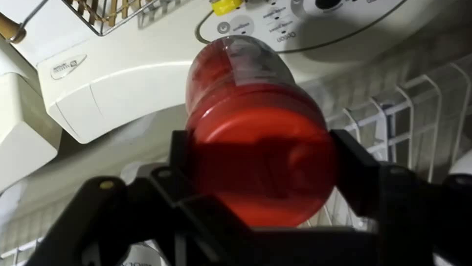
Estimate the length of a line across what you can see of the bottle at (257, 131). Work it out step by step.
True size: about 5.8 cm
Edge pixels: (188, 132), (327, 130)
Apparent size = sqrt((327 - 188)^2 + (132 - 130)^2) = 139 px
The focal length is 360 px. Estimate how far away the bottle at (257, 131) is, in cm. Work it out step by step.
Depth = focal length * true size / apparent size = 360 * 5.8 / 139 = 15.0 cm
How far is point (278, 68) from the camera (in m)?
0.18
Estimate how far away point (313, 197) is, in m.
0.15
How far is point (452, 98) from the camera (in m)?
0.33
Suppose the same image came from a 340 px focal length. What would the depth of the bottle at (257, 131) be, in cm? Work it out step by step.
Depth = focal length * true size / apparent size = 340 * 5.8 / 139 = 14.2 cm
